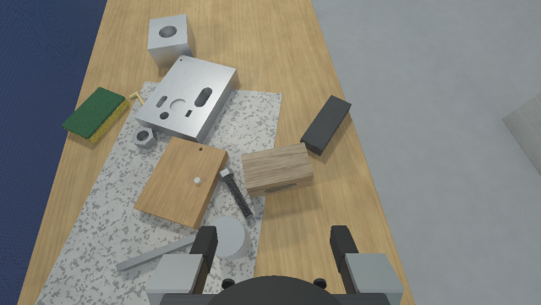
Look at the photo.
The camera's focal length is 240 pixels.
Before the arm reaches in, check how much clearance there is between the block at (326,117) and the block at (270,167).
1.9 cm.
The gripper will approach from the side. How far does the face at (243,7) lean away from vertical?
90°.
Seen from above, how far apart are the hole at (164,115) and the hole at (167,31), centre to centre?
22.5 cm.
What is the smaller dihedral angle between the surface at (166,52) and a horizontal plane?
90°.
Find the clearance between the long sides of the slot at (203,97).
2.4 cm.
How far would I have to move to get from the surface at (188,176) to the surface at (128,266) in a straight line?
16.3 cm.
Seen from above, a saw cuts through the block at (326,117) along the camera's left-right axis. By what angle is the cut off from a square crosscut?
38°.
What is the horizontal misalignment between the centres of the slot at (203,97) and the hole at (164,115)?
8.6 cm.
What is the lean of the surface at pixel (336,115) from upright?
90°.
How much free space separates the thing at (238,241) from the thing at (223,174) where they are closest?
1.0 cm.
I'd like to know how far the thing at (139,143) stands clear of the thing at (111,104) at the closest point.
7.7 cm.
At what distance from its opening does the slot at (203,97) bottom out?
2.5 cm.
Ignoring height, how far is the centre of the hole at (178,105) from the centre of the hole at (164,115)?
3.5 cm.
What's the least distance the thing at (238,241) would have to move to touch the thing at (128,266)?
2.9 cm.
